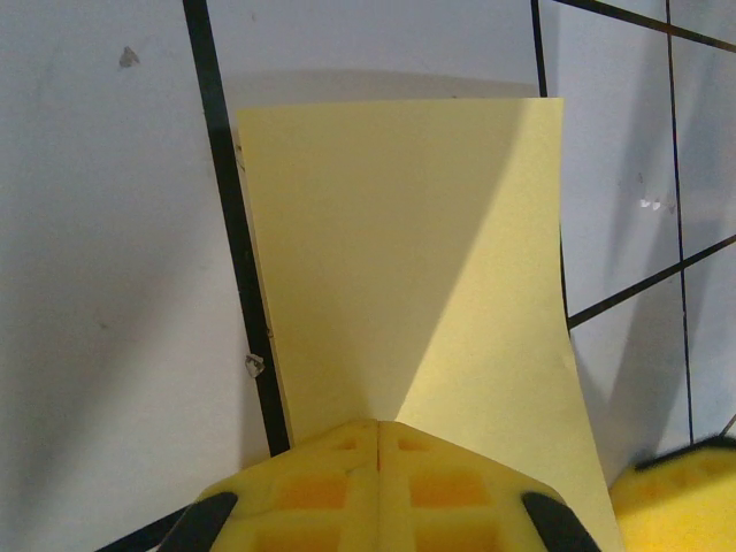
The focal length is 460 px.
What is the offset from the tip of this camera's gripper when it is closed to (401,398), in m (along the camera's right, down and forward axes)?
(0.006, -0.008, 0.006)

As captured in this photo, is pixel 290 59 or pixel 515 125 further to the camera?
pixel 515 125

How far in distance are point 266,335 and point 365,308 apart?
0.072 ft

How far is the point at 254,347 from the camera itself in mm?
80

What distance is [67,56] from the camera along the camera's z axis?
6.2 cm

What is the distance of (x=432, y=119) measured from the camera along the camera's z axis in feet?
0.340

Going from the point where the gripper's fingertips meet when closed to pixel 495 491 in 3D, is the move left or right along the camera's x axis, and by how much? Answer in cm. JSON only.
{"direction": "right", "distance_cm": 1.7}

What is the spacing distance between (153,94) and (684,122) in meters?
0.221

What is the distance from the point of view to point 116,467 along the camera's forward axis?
67mm

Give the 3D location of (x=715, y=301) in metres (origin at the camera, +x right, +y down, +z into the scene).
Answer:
(0.179, 0.012, 0.231)

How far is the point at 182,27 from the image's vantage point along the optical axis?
0.234ft

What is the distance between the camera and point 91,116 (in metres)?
0.064

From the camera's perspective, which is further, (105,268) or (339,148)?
(339,148)

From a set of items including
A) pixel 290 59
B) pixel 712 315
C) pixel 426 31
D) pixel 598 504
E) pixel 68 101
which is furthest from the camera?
pixel 712 315

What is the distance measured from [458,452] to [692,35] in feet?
0.754

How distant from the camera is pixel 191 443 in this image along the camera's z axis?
7.4 centimetres

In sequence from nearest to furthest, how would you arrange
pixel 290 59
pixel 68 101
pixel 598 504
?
1. pixel 68 101
2. pixel 290 59
3. pixel 598 504

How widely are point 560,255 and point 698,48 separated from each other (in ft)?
0.498

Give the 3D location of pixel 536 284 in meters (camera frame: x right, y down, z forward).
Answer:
(0.049, 0.002, 0.131)

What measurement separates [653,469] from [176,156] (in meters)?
0.186

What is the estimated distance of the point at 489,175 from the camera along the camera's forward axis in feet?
0.381

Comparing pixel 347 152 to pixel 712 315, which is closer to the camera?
pixel 347 152

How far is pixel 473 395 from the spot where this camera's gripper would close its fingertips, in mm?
33

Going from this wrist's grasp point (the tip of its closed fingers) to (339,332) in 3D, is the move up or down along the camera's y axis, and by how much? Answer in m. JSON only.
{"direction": "up", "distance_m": 0.023}

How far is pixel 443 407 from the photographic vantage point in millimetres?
108

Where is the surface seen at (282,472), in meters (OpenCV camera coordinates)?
(-0.013, 0.030, 0.071)

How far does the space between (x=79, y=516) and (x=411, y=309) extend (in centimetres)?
6.9
